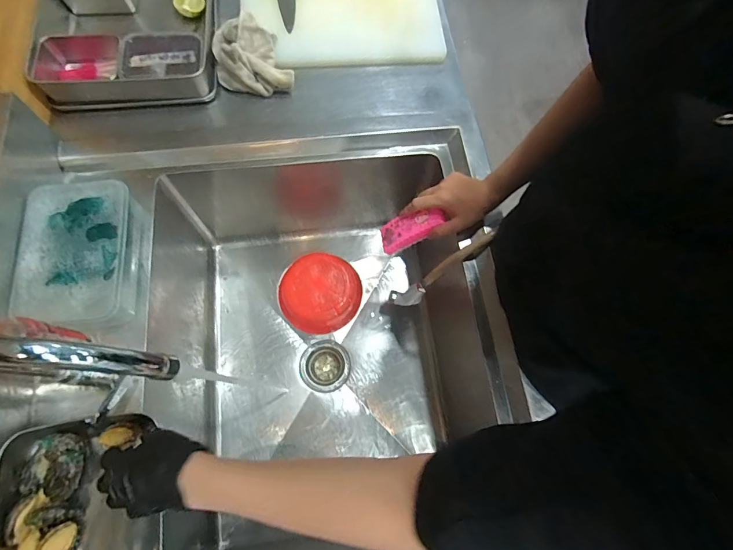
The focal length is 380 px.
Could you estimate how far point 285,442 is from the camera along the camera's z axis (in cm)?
80.8

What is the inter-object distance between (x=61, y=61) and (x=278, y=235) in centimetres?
51.1

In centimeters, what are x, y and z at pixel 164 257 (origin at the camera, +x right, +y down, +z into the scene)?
(-47.4, -4.0, 89.4)

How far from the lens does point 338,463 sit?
0.37m

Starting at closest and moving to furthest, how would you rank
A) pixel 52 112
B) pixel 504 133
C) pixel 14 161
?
pixel 14 161 → pixel 52 112 → pixel 504 133

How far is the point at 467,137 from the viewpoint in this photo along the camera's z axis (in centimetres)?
68.0

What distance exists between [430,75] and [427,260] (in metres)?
0.43

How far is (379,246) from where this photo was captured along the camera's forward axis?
962 mm

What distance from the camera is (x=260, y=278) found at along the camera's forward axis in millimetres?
918

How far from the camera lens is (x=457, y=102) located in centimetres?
73.2

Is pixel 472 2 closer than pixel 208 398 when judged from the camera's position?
No

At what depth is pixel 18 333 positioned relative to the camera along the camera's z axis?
44.2cm

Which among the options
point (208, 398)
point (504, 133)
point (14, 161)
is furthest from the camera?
point (504, 133)

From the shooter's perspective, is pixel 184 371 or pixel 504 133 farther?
pixel 504 133

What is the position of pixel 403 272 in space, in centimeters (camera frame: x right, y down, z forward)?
(9.2, -0.7, 95.7)

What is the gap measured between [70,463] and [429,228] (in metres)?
0.60

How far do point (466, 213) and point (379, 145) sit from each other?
214 millimetres

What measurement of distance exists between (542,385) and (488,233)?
0.808 ft

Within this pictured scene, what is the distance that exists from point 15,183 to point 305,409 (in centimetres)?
66.1

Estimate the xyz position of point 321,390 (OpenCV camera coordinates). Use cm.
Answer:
(-10.0, 25.9, 85.2)

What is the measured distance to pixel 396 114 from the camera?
71.6 centimetres

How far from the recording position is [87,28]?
0.76 m

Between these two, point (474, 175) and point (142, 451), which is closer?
point (142, 451)
